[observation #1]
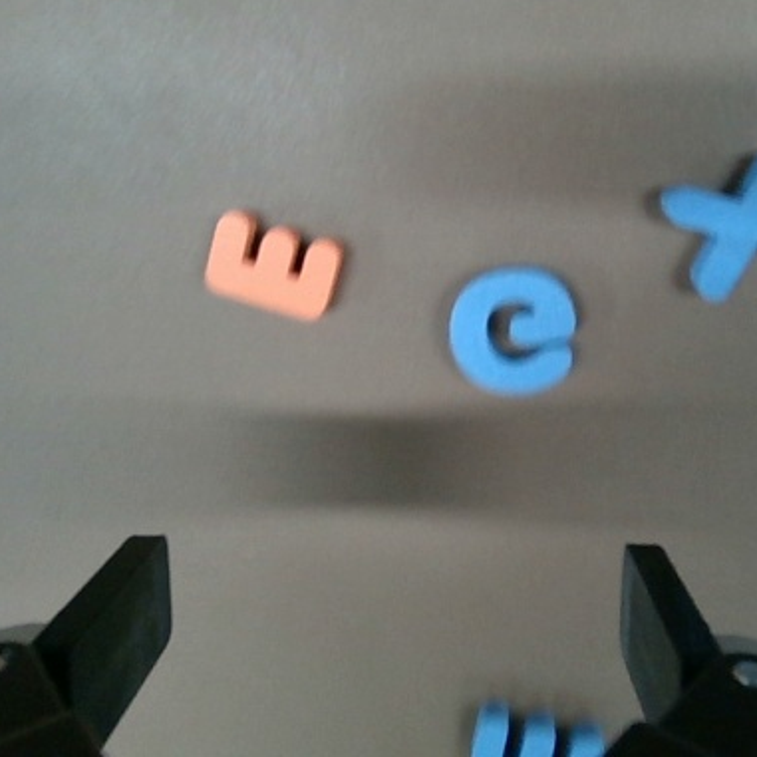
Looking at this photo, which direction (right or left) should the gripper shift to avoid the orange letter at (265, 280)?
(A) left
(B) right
(B)
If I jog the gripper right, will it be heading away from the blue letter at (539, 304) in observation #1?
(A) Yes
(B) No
(B)
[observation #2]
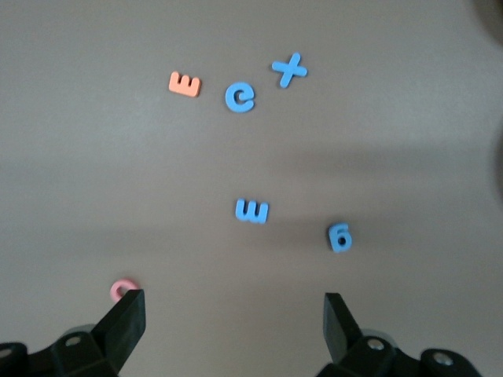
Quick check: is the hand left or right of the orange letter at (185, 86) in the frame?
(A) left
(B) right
(B)
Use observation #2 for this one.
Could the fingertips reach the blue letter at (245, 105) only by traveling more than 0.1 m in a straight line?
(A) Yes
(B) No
(A)
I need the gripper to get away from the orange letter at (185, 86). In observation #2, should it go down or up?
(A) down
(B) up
(A)
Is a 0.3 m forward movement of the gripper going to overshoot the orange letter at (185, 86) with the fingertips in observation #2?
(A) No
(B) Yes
(B)
